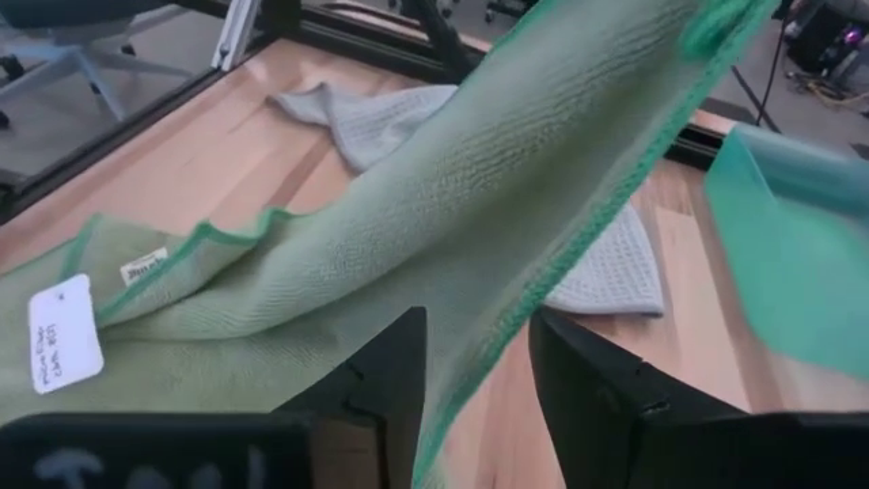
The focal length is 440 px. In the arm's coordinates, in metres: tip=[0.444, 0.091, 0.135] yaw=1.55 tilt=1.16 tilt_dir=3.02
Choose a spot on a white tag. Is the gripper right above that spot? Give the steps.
White tag: pixel (64, 344)
Going straight down, the gripper lands at: (480, 321)
Offset right in the picture: about -0.167 m
Offset up in the picture: about 0.054 m (measured parallel to the ground, though from here the point appears below the landing spot)
Picture right, in the arm's axes = (cos(yaw), sin(yaw)) = (cos(1.55), sin(1.55)) = (0.021, 1.000)
Picture up, in the arm's axes = (-sin(yaw), cos(yaw)) = (-1.000, 0.021)
Move = offset right * picture right + offset up * picture up = -0.167 * (0.021, 1.000) + 0.054 * (-1.000, 0.021) = (-0.058, -0.166) m
Target = tip + move = (0.444, 0.091) + (-0.058, -0.166) = (0.386, -0.075) m
Length of the move = sqrt((-0.058)^2 + (-0.166)^2) = 0.176 m
Lined up (within 0.02 m)? 0.176 >= 0.02, so no
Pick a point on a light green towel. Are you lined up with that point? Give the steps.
Light green towel: pixel (227, 317)
Going straight down, the gripper lands at: (480, 321)
Offset right in the picture: about -0.093 m
Offset up in the picture: about 0.070 m
Picture right, in the arm's axes = (cos(yaw), sin(yaw)) = (cos(1.55), sin(1.55)) = (0.021, 1.000)
Picture up, in the arm's axes = (-sin(yaw), cos(yaw)) = (-1.000, 0.021)
Move = offset right * picture right + offset up * picture up = -0.093 * (0.021, 1.000) + 0.070 * (-1.000, 0.021) = (-0.072, -0.092) m
Target = tip + move = (0.444, 0.091) + (-0.072, -0.092) = (0.372, -0.001) m
Length of the move = sqrt((-0.072)^2 + (-0.092)^2) = 0.117 m
Lined up (within 0.02 m)? 0.117 >= 0.02, so no
